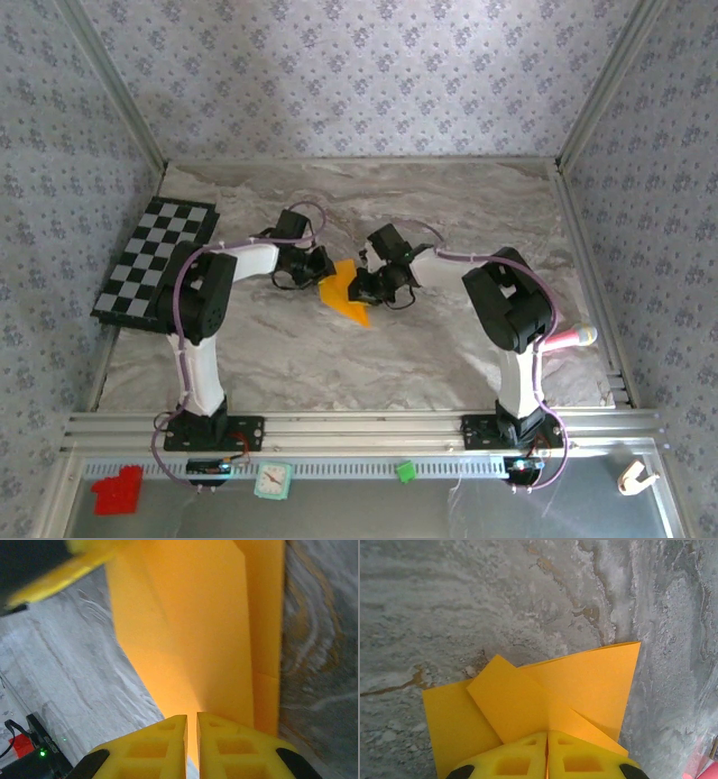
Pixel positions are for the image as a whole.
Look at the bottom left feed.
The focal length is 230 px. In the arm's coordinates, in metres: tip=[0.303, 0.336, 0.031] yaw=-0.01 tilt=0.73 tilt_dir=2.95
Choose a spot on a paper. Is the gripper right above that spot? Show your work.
Paper: pixel (201, 613)
Going straight down, the gripper lands at: (209, 712)
Offset right in the picture ≈ -0.002 m
Offset up in the picture ≈ 0.044 m
Picture right, in the arm's axes = (cos(yaw), sin(yaw)) = (cos(-0.01), sin(-0.01)) = (1.000, -0.010)
Picture up, in the arm's axes = (-sin(yaw), cos(yaw)) = (0.010, 1.000)
Move = offset right × picture right + offset up × picture up = -0.002 × (1.000, -0.010) + 0.044 × (0.010, 1.000) = (-0.002, 0.044) m
Goal = tip + move = (0.303, 0.336) + (-0.002, 0.044) = (0.301, 0.380) m
Distance to move = √((-0.002)² + 0.044²) = 0.044 m
Lined up (within 0.02 m)? 0.044 ≥ 0.02, so no
